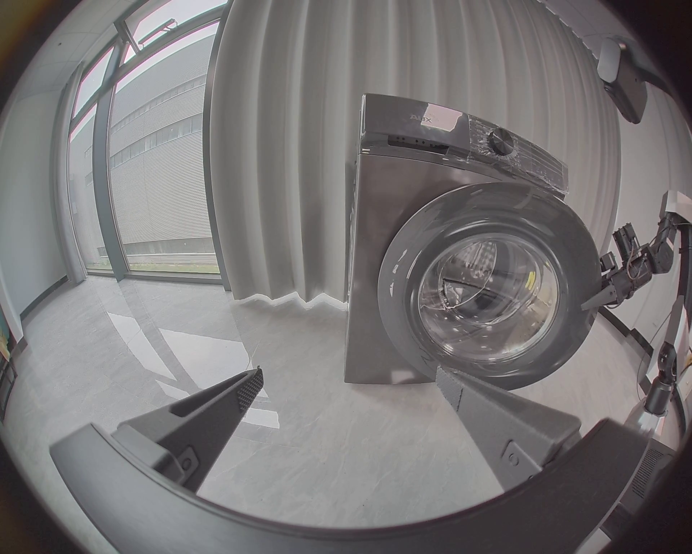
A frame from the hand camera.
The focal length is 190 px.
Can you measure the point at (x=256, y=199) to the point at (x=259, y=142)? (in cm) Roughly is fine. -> About 27cm.
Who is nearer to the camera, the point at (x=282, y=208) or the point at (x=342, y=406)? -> The point at (x=342, y=406).
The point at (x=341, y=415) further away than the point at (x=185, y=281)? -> No.
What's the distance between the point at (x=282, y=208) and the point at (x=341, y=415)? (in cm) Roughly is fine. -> About 93cm.
